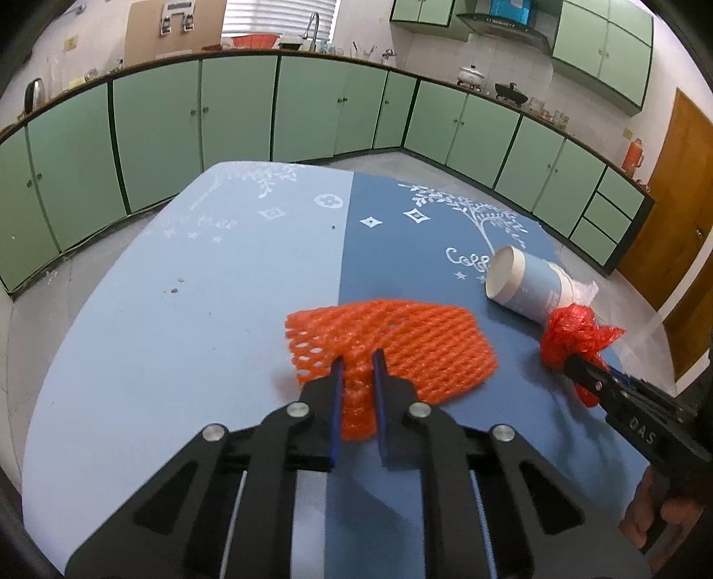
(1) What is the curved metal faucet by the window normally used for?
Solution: It is used to supply running water at the sink.
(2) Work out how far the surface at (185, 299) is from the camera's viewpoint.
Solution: 17.7 cm.
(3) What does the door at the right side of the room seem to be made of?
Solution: Brown wood
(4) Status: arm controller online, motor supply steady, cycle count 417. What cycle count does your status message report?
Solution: 417 cycles
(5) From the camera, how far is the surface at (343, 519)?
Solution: 10.0 cm.
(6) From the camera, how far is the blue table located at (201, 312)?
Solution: 17.2 cm.
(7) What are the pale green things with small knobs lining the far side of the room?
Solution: Kitchen cabinets
